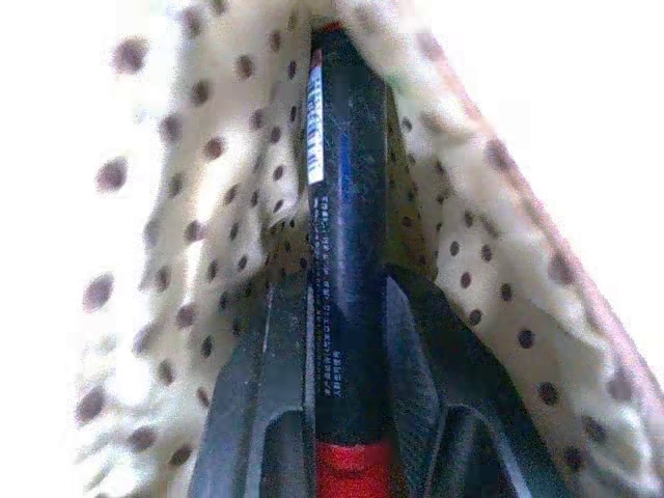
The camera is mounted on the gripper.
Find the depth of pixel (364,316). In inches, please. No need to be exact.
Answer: 3 in.
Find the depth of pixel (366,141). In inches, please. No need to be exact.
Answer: 3 in.
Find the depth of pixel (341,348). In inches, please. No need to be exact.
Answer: 3 in.
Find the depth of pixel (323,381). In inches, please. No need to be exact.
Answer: 3 in.
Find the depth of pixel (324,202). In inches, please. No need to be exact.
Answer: 3 in.
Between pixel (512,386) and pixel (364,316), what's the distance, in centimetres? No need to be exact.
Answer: 3 cm.
